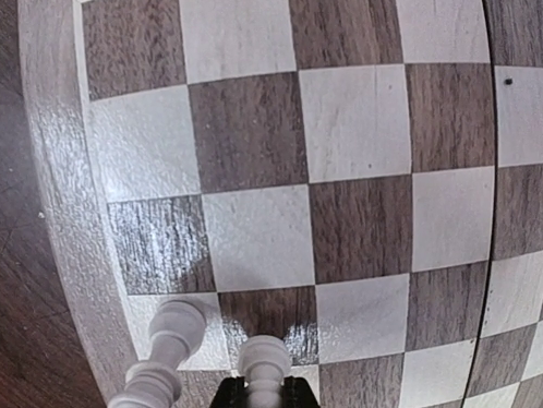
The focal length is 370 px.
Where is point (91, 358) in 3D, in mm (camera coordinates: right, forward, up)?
(-66, 118, -58)

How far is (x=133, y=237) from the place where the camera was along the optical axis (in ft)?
0.346

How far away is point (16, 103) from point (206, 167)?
0.294 ft

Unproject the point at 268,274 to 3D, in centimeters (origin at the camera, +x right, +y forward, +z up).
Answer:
(-0.1, 10.8, -2.1)

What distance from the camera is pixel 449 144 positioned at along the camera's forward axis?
0.097 m

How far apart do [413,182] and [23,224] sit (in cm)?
14.8

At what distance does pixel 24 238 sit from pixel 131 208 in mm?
71

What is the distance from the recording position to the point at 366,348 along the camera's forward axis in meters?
0.114

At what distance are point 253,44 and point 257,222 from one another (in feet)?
0.160

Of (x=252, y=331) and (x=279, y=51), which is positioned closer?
(x=279, y=51)

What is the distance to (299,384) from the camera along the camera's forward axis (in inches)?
3.41

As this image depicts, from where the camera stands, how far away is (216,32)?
3.57 inches

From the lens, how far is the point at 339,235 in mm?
104

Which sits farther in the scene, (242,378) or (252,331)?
(252,331)

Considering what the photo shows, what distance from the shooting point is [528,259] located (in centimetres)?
10.6

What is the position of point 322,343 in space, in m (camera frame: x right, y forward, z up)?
(0.017, 0.114, -0.045)

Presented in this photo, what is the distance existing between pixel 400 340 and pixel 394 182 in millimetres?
54

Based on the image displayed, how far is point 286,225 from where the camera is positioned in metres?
0.104

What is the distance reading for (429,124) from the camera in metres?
0.096

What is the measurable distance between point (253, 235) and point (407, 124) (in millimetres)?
53
